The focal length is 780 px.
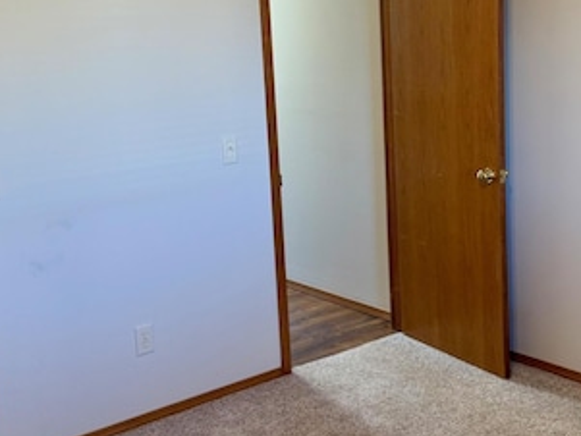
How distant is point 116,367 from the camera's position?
3143mm

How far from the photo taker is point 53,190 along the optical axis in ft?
9.44

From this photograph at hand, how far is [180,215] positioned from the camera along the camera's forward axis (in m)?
3.20

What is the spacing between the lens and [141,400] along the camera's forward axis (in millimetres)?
3228

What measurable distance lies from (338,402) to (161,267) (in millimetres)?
928

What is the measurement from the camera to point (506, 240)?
11.2 ft

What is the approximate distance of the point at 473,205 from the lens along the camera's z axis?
3.39 m

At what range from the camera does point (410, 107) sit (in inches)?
145

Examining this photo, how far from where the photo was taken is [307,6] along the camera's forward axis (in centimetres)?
432

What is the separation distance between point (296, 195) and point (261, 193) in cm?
136

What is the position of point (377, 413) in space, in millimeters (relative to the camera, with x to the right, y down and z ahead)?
(348, 781, 3190)

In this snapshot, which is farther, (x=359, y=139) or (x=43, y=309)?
(x=359, y=139)

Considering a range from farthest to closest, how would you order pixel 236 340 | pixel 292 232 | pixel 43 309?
pixel 292 232
pixel 236 340
pixel 43 309

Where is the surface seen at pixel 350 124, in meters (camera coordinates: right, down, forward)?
(0.32, -0.51, 4.21)

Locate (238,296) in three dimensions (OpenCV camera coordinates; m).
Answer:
(-0.23, 0.34, 3.43)

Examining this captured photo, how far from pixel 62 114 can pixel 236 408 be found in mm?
1401

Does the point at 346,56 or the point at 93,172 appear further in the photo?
the point at 346,56

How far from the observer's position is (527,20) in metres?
3.27

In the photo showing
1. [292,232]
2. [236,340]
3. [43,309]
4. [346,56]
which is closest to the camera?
[43,309]

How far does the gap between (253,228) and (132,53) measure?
93cm

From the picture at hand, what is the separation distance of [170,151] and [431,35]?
1278mm

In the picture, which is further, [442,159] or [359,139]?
[359,139]

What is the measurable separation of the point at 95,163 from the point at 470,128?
5.12ft
